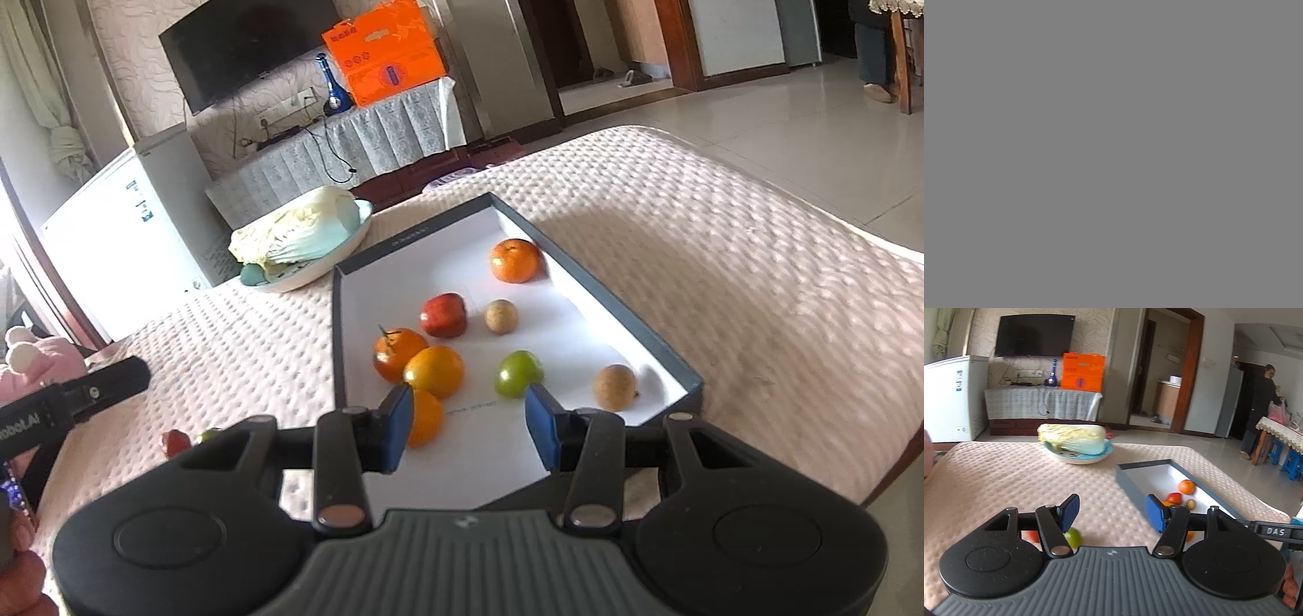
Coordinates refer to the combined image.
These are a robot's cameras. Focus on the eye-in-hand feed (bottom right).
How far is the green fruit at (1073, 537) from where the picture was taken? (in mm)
I'd say 236 millimeters.
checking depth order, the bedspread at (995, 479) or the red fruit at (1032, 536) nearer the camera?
The red fruit, by the look of it.
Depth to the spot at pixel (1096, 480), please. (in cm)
Depth: 41.4 centimeters.
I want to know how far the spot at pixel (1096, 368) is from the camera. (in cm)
About 157.9 centimeters.
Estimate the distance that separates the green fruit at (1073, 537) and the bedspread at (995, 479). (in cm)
It comes to 24.8 centimeters.
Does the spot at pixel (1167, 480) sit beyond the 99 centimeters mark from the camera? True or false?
False.
